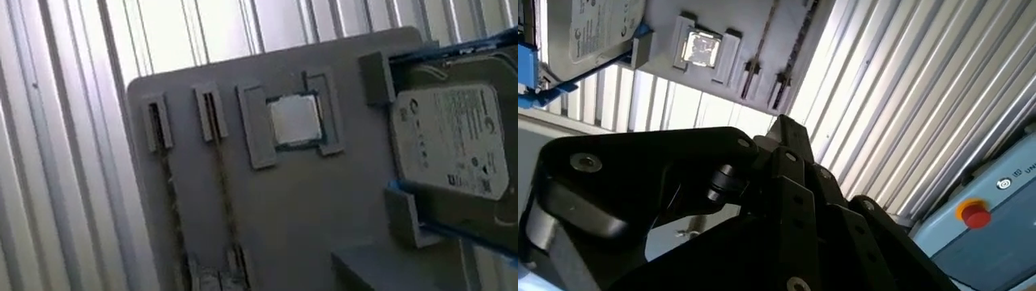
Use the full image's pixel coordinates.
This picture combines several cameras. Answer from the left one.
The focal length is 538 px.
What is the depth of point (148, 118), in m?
0.339
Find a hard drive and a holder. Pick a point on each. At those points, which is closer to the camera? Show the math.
Hard drive: pixel (470, 157), depth ~ 27.5 cm
Holder: pixel (288, 211), depth ~ 36.7 cm
Compare the depths: 27.5 < 36.7
Closer: hard drive
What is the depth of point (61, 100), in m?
0.369
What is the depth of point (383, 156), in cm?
36.7
